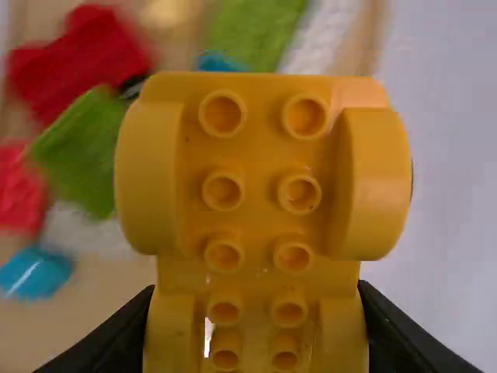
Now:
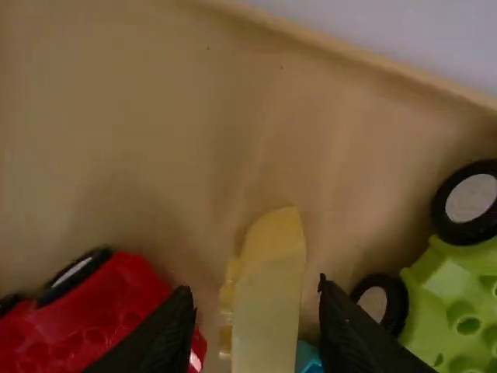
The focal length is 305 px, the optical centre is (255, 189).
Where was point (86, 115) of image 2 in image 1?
out of view
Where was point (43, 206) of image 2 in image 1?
out of view
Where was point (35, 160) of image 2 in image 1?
out of view
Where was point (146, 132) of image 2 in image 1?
out of view
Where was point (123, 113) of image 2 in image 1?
out of view
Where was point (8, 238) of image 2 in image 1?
[54, 15]
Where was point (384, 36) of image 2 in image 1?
out of view
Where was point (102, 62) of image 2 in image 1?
out of view
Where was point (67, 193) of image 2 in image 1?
out of view
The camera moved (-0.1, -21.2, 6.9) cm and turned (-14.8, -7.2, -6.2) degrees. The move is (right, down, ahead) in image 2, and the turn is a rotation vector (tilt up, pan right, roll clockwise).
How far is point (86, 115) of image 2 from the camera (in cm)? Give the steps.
Same point in image 1: out of view, so can't triangulate
Estimated depth ≈ 10.5 cm
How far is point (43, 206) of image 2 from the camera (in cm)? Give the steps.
Same point in image 1: out of view, so can't triangulate
Estimated depth ≈ 11.7 cm
